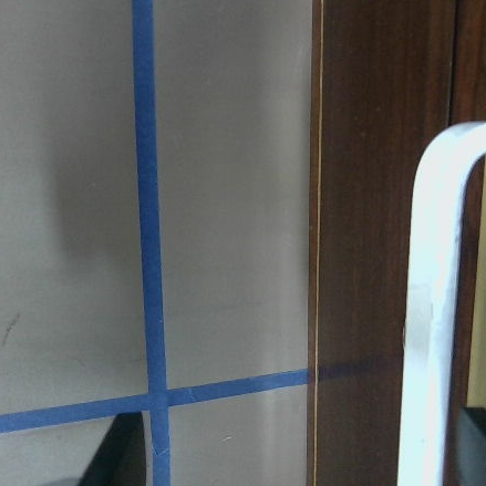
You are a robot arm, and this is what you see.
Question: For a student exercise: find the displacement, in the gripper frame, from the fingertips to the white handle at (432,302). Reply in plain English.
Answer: 0.03m right, 0.04m up and 0.02m back to reach the white handle at (432,302).

